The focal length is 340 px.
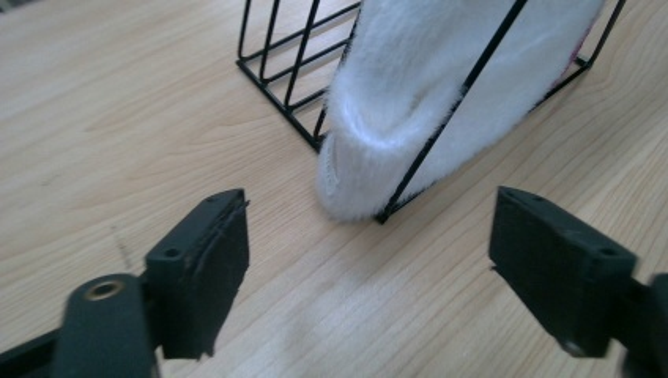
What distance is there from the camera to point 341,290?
0.545 ft

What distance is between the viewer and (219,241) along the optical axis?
0.077 meters

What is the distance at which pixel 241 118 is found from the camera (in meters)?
0.222

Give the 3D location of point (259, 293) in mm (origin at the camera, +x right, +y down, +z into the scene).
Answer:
(-37, 51, 166)

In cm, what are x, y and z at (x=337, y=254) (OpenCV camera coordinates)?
(0.2, 3.3, 17.5)

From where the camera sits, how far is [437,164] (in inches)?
6.97

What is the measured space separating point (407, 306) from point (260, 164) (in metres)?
0.113

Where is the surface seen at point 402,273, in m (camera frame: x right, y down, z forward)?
(0.034, 0.042, 0.169)

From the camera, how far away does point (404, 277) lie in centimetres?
16.8

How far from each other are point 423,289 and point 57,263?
18.8 cm

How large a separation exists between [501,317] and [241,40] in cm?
23.7

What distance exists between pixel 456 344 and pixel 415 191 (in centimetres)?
7.6

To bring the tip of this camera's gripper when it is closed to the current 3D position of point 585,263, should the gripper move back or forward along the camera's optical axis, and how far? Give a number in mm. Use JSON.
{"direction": "back", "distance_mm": 46}

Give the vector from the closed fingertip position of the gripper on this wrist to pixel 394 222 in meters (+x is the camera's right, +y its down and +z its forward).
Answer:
(0.023, 0.010, 0.069)

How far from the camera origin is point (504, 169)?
7.75 inches

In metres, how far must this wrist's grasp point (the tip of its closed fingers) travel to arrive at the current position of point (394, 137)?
0.039

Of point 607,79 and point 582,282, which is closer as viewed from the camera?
point 582,282

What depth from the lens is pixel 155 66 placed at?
0.252m

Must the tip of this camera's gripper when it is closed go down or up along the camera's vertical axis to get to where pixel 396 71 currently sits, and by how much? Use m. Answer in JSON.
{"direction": "up", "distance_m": 0.050}

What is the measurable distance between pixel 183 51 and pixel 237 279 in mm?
233

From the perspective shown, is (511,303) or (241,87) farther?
(241,87)

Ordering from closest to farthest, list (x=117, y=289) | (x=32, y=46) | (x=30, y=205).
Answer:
1. (x=117, y=289)
2. (x=30, y=205)
3. (x=32, y=46)

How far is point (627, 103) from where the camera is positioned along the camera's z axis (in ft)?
0.719

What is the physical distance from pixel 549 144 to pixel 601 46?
90mm

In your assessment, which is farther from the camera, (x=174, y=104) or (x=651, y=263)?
(x=174, y=104)

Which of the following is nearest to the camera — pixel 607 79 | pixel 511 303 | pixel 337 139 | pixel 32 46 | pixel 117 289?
pixel 117 289

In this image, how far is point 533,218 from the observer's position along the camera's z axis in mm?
83
